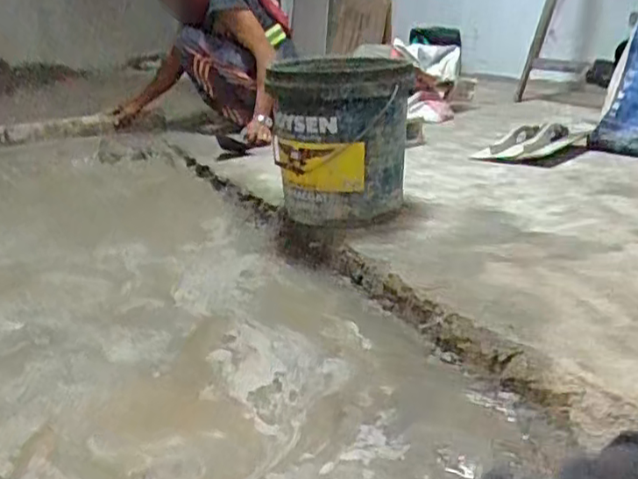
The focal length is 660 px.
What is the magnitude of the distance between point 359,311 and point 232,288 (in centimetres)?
26.7

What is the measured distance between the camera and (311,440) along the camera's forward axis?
0.83 m

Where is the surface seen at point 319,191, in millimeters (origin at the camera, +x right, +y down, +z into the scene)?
(1, -100, 1386)

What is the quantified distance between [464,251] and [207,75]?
155.3 centimetres

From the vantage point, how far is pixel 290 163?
54.94 inches

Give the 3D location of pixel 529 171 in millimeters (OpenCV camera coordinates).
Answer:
(518, -167, 1610)

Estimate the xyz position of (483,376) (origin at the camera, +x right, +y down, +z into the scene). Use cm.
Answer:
(22.6, 18.9, 90.4)

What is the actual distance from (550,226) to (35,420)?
96.3 centimetres

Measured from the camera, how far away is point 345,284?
4.058 feet

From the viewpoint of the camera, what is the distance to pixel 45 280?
133.6cm

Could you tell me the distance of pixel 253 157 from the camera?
7.124 feet

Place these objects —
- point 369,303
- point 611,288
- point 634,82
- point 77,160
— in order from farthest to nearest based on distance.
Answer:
point 77,160
point 634,82
point 369,303
point 611,288

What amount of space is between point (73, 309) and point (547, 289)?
836mm

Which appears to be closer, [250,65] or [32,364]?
[32,364]

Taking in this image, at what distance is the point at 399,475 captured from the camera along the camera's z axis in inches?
30.36

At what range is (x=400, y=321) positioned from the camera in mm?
1080

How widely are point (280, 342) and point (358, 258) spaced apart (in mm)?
264

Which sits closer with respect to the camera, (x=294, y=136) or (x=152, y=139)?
(x=294, y=136)

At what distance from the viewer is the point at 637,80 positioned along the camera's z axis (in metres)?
1.60

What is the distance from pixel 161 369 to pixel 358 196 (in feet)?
1.89

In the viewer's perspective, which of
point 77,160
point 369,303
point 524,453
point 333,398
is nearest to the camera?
point 524,453

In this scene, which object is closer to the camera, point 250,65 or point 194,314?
point 194,314

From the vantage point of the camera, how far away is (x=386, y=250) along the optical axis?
1242 millimetres
